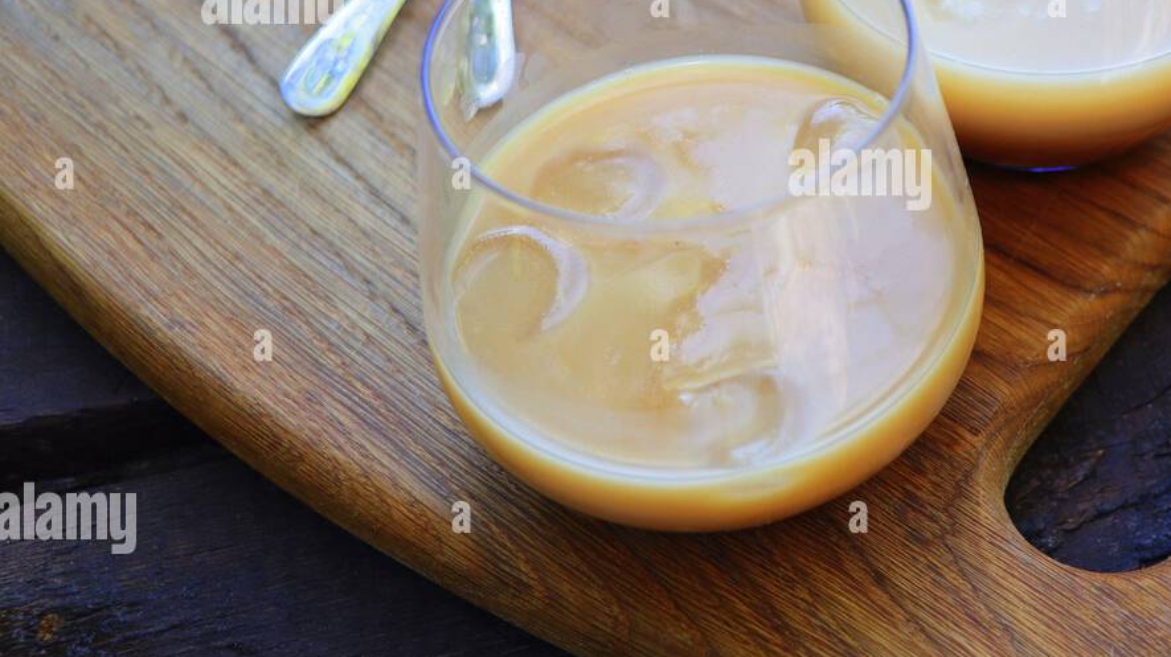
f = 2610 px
Input: Next: the ice cube at (516, 283) or pixel (131, 485), which is closer to the camera?
Output: The ice cube at (516, 283)
Input: The clear drinking glass at (693, 217) — depth?
Output: 40.6 cm
Input: Can you tell how far pixel (1080, 16) is from the camera?
Output: 47.4 cm
Input: In the actual world, the clear drinking glass at (693, 217) is how far from pixel (1098, 91)?
Output: 10.0 cm
Input: What is the distance between the camera and pixel (662, 345)?
Output: 41.0 cm
